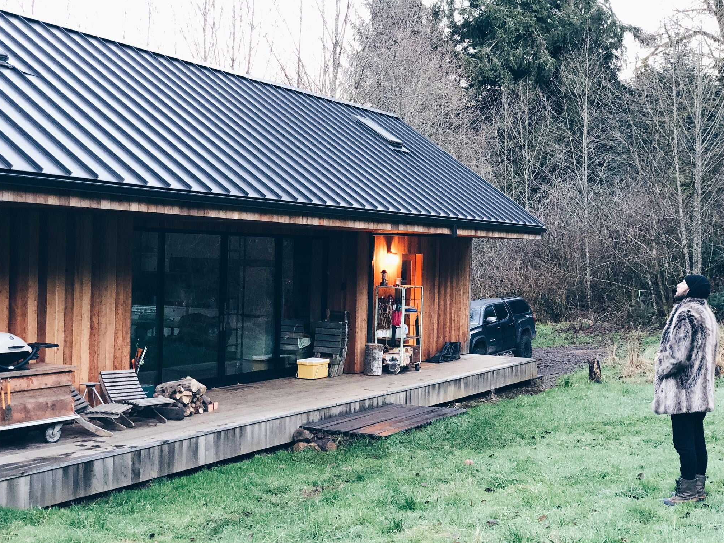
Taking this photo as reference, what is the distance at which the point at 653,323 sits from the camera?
22.9m

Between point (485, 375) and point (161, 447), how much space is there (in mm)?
7067

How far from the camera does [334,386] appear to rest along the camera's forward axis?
36.3 feet

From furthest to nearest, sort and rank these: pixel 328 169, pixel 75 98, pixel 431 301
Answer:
pixel 431 301
pixel 328 169
pixel 75 98

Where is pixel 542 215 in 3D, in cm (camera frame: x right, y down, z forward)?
(663, -204, 2738)

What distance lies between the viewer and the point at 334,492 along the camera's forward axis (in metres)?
6.78

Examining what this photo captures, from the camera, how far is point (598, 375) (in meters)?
13.7

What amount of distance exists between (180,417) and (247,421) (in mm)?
783

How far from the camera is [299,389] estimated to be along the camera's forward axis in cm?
1070

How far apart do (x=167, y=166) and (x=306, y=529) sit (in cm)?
444

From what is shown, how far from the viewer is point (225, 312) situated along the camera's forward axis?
426 inches

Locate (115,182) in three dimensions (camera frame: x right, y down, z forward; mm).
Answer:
(-2385, -864, 7232)

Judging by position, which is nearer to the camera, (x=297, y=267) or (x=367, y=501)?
(x=367, y=501)

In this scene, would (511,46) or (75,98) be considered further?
(511,46)

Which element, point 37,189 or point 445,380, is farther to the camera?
point 445,380

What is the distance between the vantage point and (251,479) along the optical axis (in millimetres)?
7274

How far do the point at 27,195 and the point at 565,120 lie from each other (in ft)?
88.8

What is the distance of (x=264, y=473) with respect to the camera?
7540 millimetres

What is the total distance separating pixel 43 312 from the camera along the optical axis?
8.09m

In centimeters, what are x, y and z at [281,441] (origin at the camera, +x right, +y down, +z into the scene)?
(-94, 199, 870)

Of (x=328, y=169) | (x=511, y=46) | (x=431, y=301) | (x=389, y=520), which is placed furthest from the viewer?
(x=511, y=46)

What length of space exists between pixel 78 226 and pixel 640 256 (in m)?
18.8

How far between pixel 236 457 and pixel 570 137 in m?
24.2
